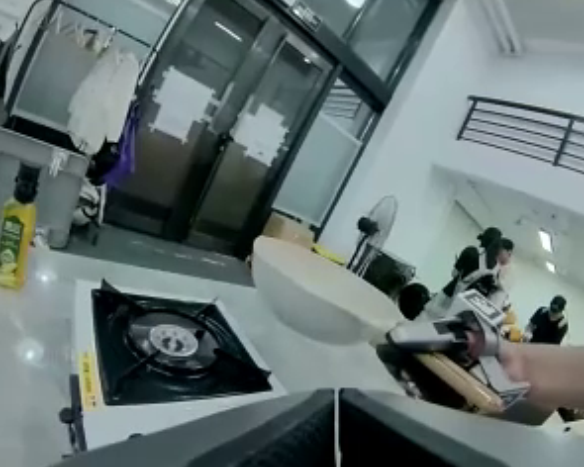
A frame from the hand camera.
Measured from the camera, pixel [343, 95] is 3.41 meters away.
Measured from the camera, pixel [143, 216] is 2.73 meters away.
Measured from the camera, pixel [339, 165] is 3.71 meters away.
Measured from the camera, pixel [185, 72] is 2.44 meters away.
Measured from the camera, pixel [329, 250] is 3.70 meters away.
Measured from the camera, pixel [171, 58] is 2.34 meters away.
